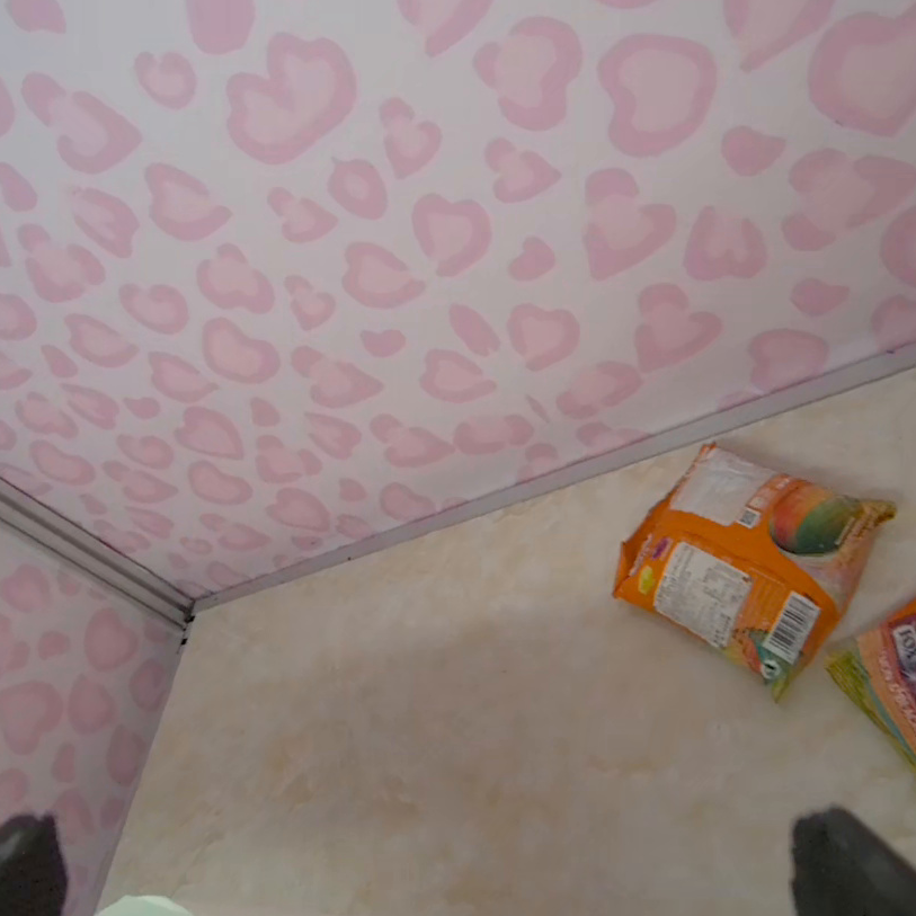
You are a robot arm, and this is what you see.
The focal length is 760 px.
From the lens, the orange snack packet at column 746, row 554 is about 47.3 cm away.
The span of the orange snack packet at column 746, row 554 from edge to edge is 13.0 cm.
